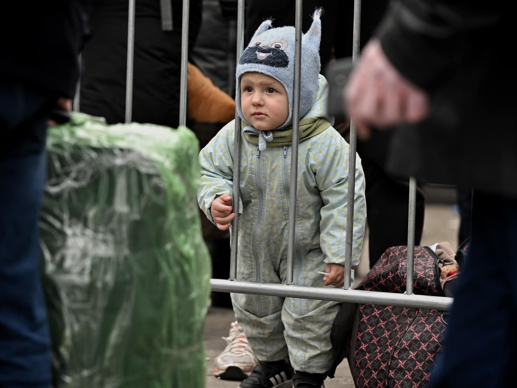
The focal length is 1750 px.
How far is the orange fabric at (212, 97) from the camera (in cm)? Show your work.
Endpoints: (197, 67), (197, 121)
Physical size ~ 14.0 cm
Size in the image = 121 - 67 = 54 px
Depth = focal length * physical size / size in the image = 1750 * 14.0 / 54 = 453.7 cm
